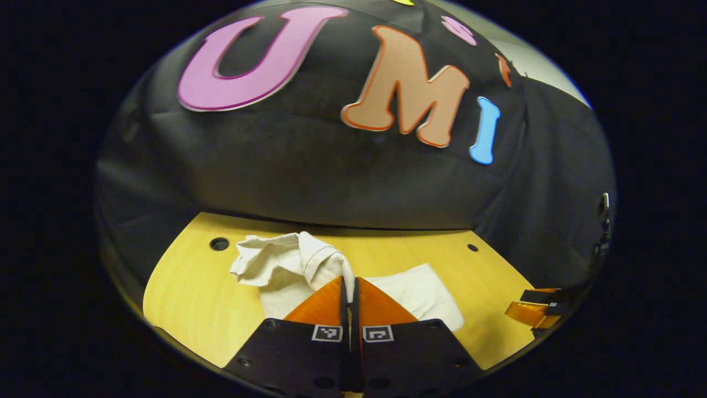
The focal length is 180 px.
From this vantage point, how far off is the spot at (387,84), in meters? 0.254 metres.
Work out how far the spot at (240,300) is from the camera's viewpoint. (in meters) 0.243 metres.
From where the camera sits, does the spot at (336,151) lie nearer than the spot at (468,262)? Yes.
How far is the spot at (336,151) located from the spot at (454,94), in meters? 0.324 metres.
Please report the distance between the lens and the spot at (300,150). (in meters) 0.307 metres.
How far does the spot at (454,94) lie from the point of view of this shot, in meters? 0.289 metres.
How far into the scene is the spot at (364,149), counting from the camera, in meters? 0.337 metres.
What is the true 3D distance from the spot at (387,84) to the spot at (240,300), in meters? 0.547 metres.
